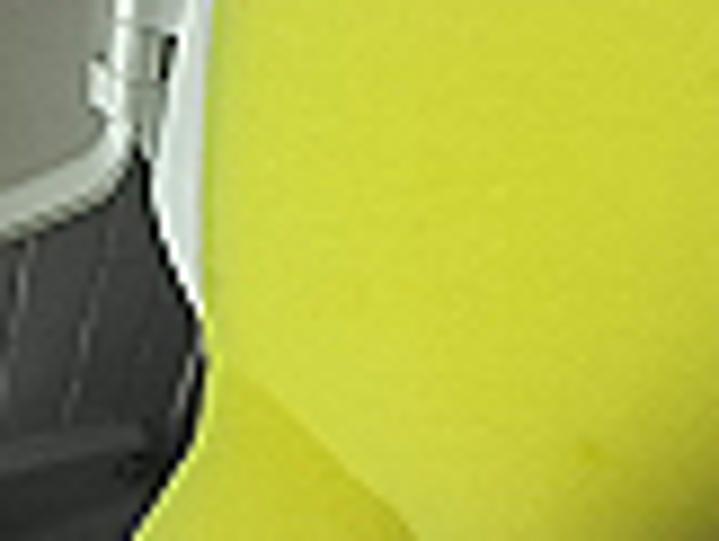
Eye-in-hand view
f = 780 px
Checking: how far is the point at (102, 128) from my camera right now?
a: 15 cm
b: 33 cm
b
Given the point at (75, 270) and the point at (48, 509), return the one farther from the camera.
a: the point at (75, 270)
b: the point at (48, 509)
b
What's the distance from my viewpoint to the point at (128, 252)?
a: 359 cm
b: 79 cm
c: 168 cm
b
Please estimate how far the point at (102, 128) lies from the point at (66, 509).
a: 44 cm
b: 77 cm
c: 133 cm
b
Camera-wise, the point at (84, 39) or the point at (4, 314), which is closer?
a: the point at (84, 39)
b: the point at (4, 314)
a
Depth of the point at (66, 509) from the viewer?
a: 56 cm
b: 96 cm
b
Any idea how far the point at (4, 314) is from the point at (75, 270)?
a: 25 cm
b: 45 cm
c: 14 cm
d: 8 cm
d
